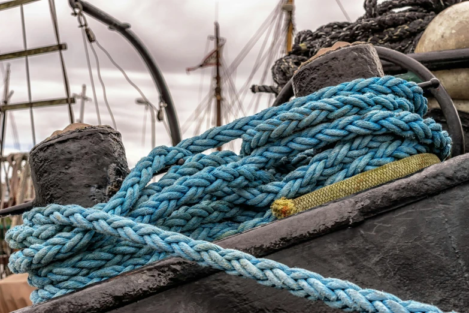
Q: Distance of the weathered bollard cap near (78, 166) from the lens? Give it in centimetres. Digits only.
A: 163.5
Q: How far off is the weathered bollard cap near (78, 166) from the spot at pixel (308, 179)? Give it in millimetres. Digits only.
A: 598
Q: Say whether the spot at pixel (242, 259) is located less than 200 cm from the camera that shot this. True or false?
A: true
